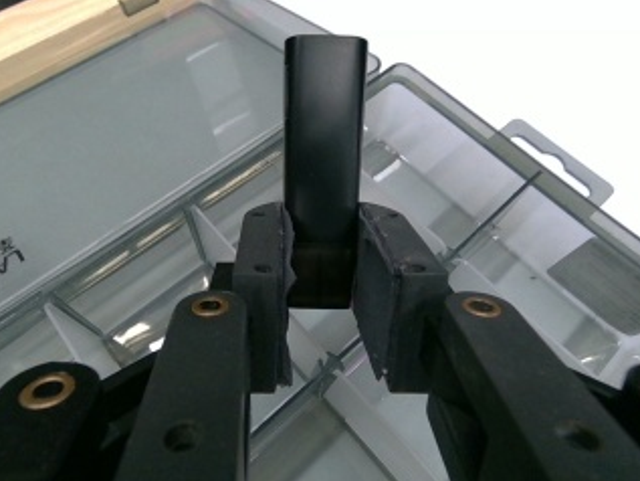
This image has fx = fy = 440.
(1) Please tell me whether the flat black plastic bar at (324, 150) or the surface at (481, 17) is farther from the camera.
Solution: the surface at (481, 17)
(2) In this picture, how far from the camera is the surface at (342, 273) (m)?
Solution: approx. 0.095 metres
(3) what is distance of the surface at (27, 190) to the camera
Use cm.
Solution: approx. 17.6 centimetres
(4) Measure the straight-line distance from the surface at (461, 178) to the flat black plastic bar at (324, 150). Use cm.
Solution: approx. 10.1 centimetres
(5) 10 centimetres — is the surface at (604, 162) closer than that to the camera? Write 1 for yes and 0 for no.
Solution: 0
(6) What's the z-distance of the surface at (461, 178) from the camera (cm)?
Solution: approx. 17.6 centimetres
